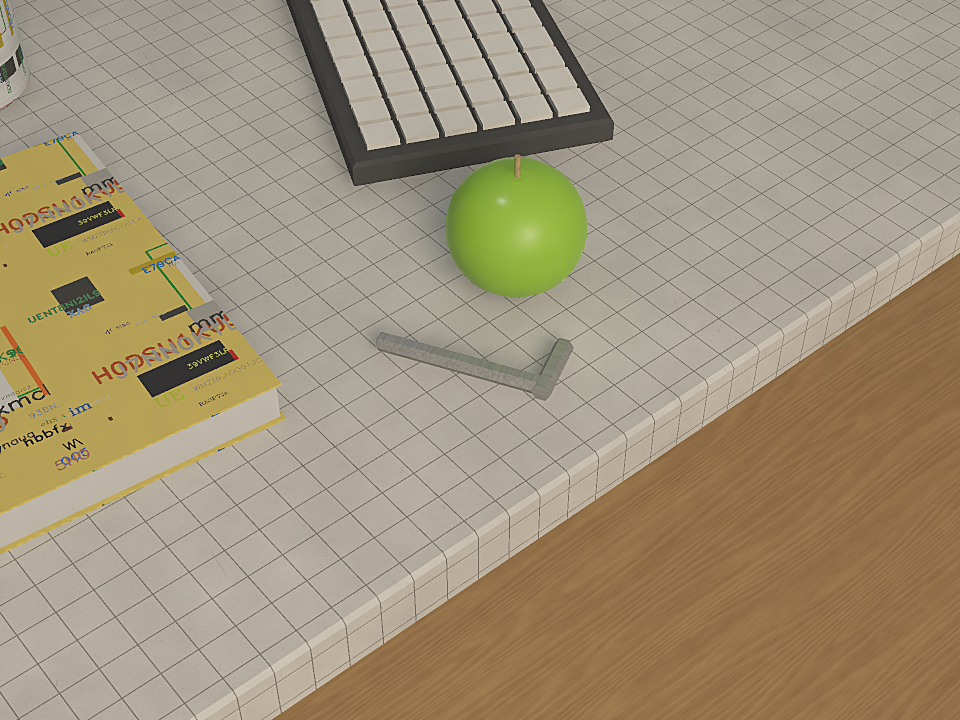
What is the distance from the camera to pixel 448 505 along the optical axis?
1.897ft

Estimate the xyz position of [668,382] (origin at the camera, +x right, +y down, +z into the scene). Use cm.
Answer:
(7.8, 0.9, 62.4)

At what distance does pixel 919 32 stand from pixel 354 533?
442 mm

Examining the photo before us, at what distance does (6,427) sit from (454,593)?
7.23 inches

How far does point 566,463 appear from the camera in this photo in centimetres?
59.3

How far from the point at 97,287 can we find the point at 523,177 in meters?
0.185

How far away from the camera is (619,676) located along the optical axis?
1468 millimetres

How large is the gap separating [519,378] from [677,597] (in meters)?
0.965

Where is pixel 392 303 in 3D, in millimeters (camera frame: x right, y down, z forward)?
(-38, -25, 658)

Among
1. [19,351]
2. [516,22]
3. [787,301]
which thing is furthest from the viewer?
[516,22]

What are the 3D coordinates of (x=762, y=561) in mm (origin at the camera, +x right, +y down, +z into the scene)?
(294, 210, 1566)

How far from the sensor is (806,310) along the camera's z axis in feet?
2.148

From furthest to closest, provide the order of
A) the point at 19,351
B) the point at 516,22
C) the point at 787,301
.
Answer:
the point at 516,22 → the point at 787,301 → the point at 19,351

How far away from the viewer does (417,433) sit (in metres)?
0.604

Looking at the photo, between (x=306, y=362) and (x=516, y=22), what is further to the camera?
(x=516, y=22)

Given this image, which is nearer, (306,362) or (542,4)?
(306,362)

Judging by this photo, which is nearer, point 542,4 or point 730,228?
point 730,228

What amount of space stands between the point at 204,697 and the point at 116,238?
228mm

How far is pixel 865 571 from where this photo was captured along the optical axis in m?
1.557

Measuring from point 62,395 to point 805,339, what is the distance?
0.316 meters

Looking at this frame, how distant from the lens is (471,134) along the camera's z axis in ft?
2.366

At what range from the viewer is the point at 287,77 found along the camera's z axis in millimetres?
779

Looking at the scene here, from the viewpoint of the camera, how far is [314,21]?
79.1 centimetres
